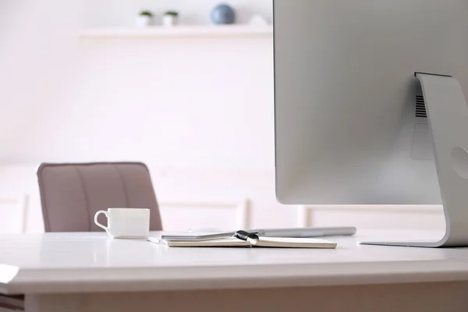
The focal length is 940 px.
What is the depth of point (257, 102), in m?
3.512
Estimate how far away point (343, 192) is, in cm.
162.7
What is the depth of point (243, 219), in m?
3.331
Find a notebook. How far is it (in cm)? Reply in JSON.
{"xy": [256, 242], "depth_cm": 152.8}
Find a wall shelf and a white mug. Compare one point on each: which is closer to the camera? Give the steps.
Wall shelf: pixel (179, 31), depth ≈ 348.5 cm
White mug: pixel (125, 222), depth ≈ 180.6 cm
Depths: 180.6 < 348.5
Closer to the camera: white mug
